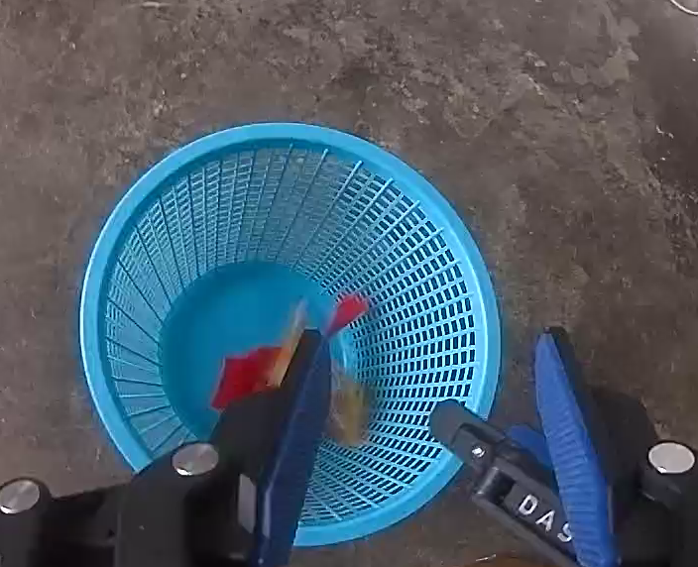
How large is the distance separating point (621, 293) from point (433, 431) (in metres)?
0.53

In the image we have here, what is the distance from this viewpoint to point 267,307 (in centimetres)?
55.7

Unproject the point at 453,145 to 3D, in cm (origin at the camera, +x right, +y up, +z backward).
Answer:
(11.7, 15.5, -66.5)

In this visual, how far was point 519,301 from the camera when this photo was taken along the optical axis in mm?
640

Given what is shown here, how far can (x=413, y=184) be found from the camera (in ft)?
1.25

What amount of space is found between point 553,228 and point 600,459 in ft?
2.08

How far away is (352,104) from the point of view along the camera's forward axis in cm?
64.0

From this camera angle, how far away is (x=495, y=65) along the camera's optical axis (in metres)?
0.71

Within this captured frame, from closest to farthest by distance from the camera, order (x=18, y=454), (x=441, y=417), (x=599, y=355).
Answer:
(x=441, y=417), (x=18, y=454), (x=599, y=355)

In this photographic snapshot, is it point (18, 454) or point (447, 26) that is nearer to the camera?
point (18, 454)

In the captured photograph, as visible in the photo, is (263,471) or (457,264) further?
(457,264)

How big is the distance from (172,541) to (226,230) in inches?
16.33

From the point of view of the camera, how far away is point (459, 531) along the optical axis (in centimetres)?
56.0

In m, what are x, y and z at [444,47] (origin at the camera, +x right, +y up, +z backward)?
(0.113, 0.287, -0.696)

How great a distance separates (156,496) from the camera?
0.258 ft

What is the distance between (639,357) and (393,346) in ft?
1.19

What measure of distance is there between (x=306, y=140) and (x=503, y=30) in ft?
1.61

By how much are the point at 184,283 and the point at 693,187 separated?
27.51 inches

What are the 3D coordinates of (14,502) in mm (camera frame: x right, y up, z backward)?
(-50, -33, -76)

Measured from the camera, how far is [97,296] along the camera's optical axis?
0.32m

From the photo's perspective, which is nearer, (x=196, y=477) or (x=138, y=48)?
(x=196, y=477)

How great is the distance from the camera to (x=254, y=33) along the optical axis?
62.7cm

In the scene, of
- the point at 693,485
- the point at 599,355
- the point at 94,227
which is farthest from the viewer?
the point at 599,355
